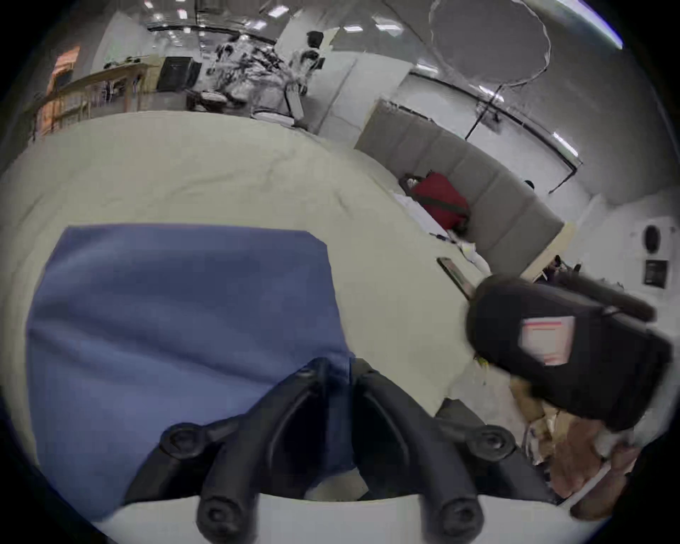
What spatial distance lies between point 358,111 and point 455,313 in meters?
3.08

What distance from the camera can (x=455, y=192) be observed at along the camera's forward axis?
0.62 m

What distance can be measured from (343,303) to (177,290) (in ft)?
0.50

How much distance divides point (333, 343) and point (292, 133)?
3.009 ft

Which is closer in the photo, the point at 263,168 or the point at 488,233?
the point at 263,168

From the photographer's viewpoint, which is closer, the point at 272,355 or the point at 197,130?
the point at 272,355

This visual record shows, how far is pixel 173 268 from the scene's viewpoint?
0.387 ft

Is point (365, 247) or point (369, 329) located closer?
point (369, 329)

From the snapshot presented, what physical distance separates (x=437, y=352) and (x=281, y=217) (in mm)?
272

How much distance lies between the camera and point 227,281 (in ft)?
0.45

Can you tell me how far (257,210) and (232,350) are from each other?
7.83 inches

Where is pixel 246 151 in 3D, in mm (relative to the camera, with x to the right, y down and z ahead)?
(-223, -287, 388)

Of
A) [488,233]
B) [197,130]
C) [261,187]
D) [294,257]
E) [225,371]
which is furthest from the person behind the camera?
[488,233]

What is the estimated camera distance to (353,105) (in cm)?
229.0

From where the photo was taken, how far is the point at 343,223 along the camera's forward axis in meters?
0.33

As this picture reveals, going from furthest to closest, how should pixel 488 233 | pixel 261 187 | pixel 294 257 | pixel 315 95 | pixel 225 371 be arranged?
pixel 315 95, pixel 488 233, pixel 261 187, pixel 294 257, pixel 225 371

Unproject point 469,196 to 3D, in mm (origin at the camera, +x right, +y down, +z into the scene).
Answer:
(509, -300, 654)

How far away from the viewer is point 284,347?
0.413 ft

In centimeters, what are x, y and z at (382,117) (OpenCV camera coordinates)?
(24.1, -89.1, 91.6)

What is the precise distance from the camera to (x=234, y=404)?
0.293 feet

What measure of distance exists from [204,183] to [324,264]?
0.23 meters

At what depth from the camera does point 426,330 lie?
24.3cm

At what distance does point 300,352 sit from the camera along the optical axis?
0.13 m
